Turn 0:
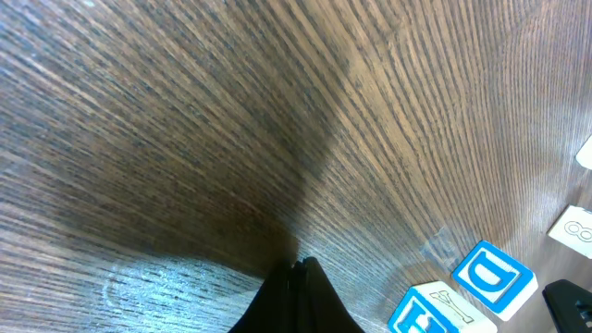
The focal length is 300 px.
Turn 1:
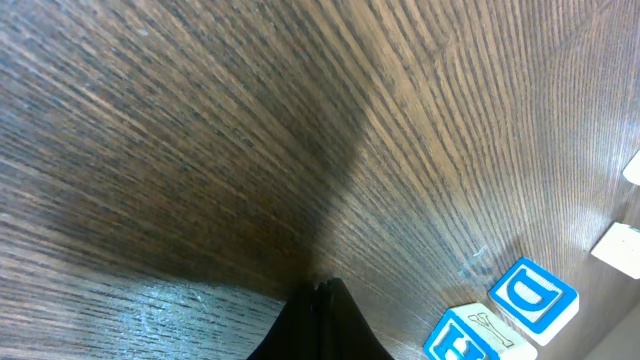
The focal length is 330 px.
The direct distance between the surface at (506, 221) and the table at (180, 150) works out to 142 mm.
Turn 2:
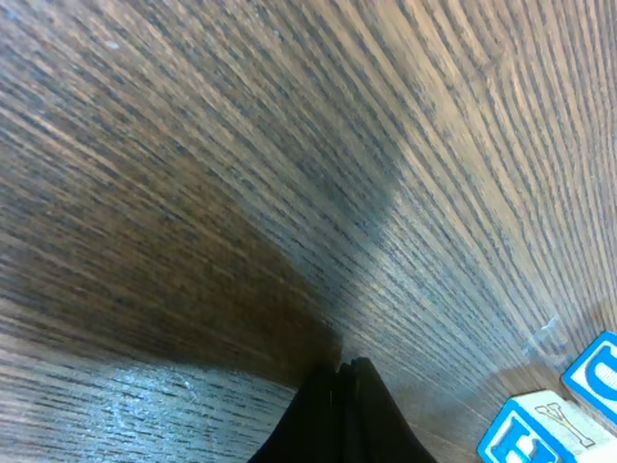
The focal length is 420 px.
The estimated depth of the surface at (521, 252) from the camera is 110 mm.
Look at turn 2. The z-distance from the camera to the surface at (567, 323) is 147 mm.
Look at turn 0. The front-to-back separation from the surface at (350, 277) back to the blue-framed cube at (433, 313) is 25 mm.
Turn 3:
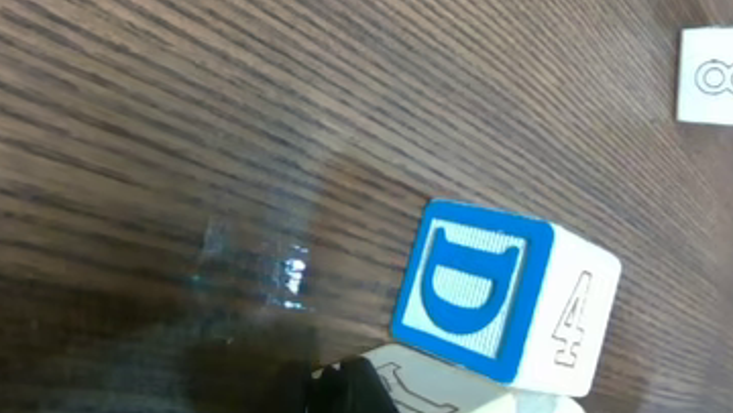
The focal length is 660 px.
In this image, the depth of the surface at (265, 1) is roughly 102 mm.
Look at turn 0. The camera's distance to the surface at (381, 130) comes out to 90 mm.
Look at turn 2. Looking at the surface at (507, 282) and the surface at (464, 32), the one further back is the surface at (507, 282).
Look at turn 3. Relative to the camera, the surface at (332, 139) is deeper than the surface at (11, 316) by 34 mm.
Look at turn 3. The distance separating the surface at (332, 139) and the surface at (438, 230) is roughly 31 mm.
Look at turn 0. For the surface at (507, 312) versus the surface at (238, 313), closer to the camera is the surface at (238, 313).
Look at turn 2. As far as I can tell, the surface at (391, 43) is 66 mm from the camera.
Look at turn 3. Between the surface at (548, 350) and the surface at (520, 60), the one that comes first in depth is the surface at (548, 350).
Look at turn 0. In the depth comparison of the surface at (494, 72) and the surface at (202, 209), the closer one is the surface at (202, 209).
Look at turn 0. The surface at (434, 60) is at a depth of 87 mm.
